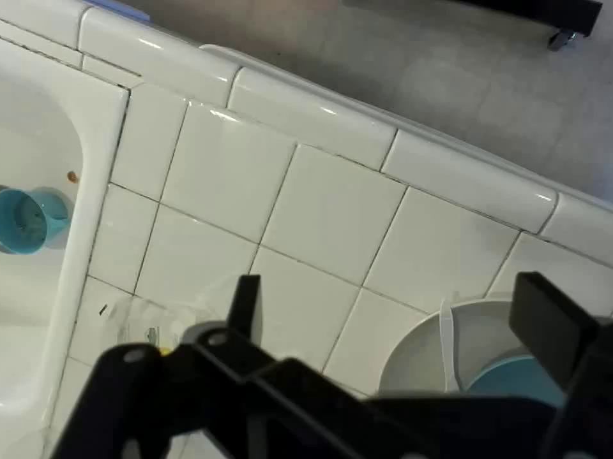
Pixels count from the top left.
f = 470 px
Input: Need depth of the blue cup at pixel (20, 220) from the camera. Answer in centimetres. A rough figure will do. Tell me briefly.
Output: The estimated depth of the blue cup at pixel (20, 220) from the camera is 52 cm.
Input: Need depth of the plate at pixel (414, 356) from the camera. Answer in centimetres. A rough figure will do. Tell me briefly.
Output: The estimated depth of the plate at pixel (414, 356) from the camera is 46 cm.
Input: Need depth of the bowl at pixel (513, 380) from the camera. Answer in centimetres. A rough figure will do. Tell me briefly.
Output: The estimated depth of the bowl at pixel (513, 380) from the camera is 45 cm.
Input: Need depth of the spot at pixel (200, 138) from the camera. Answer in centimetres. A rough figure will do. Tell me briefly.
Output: The estimated depth of the spot at pixel (200, 138) from the camera is 45 cm.
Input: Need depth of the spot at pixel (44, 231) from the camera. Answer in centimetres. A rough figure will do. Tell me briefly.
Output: The estimated depth of the spot at pixel (44, 231) from the camera is 52 cm.
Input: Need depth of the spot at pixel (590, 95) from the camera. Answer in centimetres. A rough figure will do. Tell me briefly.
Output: The estimated depth of the spot at pixel (590, 95) from the camera is 113 cm.
